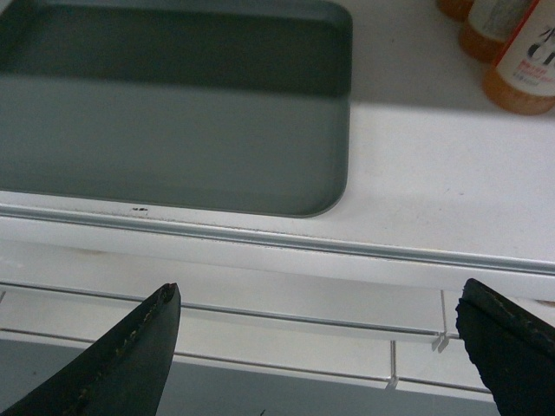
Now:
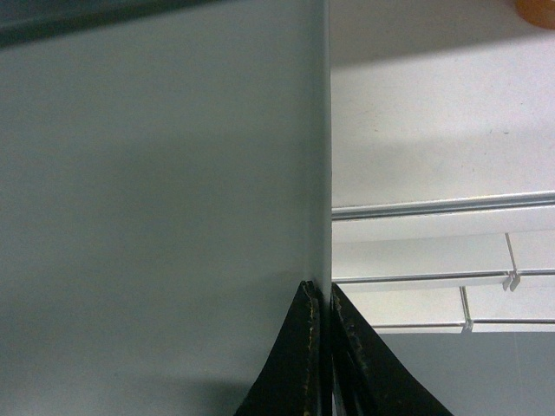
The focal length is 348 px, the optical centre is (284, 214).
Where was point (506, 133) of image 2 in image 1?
[460, 193]
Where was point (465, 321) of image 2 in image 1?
[390, 377]
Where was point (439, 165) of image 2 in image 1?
[396, 211]
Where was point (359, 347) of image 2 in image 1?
on the gripper
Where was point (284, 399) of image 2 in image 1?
on the gripper
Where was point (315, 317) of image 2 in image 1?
on the gripper
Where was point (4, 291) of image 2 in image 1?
out of view
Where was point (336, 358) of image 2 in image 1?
on the gripper
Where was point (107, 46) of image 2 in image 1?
out of view
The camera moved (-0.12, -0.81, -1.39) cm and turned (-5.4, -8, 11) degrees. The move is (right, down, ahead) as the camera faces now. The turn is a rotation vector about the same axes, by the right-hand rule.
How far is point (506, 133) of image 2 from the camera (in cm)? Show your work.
In image 1: (460, 193)
Lens distortion: small
Corrected for the turn = (460, 193) rotated by (5.4, 8, -11) degrees = (518, 115)
Parallax in y = 115 - 133 = -18 px
Pixels from centre = 115 - 214 = -99 px
Depth = (focal length * move down - pixels from centre * move ahead) / parallax = (348 * (-0.81) - (-99) * (-1.39)) / (-18) = (-281.88 - 137.61) / (-18) = -419.49 / (-18) = 23.3 cm
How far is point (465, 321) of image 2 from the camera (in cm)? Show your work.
In image 1: (390, 377)
Lens distortion: small
Corrected for the turn = (390, 377) rotated by (5.4, 8, -11) degrees = (468, 319)
Parallax in x = 468 - 465 = 3 px, too small to triangulate
Depth ≈ 72.1 cm
